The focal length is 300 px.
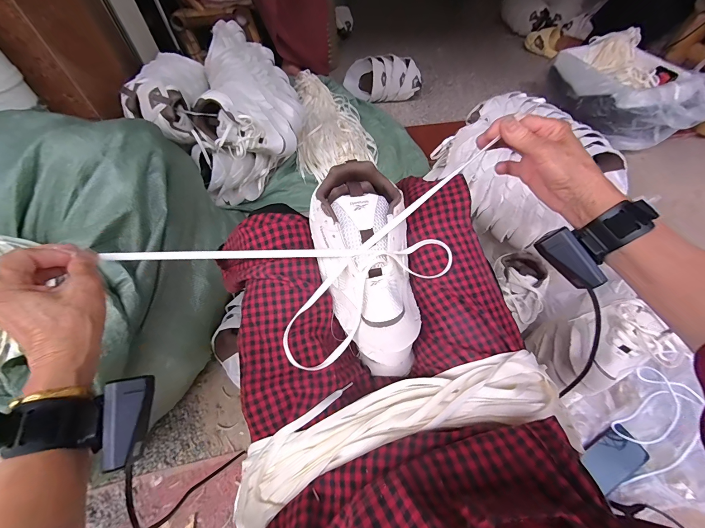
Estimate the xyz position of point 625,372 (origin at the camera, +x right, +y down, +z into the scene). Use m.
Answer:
(0.469, 0.186, 0.519)

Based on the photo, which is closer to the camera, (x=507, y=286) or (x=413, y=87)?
(x=507, y=286)

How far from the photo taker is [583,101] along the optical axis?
931 millimetres

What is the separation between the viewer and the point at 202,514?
608 mm

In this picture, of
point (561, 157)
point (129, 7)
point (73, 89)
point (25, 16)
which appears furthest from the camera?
point (129, 7)

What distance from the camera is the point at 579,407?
65.9 centimetres

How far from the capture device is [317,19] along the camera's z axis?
112.2 centimetres

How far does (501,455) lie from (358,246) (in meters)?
0.226

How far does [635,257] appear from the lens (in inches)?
11.39

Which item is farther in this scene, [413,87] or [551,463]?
[413,87]

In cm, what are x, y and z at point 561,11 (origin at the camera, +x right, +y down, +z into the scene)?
(95.2, -115.2, 137.5)

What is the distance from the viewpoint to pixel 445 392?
0.313 metres

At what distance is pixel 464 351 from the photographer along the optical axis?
0.337 metres

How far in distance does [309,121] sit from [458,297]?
88.6cm

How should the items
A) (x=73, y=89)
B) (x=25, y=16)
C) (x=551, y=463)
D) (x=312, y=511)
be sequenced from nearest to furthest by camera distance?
(x=551, y=463) < (x=312, y=511) < (x=25, y=16) < (x=73, y=89)

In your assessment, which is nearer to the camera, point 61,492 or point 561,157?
point 61,492

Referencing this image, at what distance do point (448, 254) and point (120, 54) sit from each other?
1.039 meters

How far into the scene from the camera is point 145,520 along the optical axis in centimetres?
60.1

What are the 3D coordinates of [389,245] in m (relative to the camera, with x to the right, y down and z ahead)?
(0.042, -0.021, 0.340)

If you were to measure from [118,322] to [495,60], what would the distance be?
1941mm

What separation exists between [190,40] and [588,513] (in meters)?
1.542

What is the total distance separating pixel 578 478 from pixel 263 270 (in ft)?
1.041

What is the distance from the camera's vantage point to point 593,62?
1.038 meters
